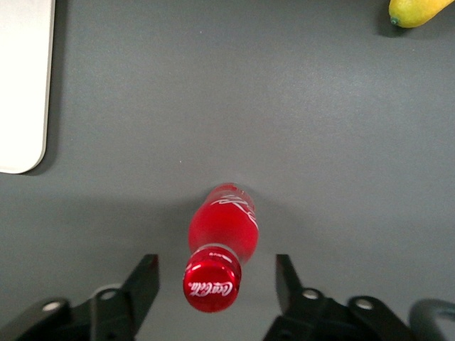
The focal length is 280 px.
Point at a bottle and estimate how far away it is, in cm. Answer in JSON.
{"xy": [223, 234], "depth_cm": 17.4}
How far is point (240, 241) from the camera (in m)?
0.18
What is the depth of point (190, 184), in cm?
30.9
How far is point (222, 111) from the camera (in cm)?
30.2
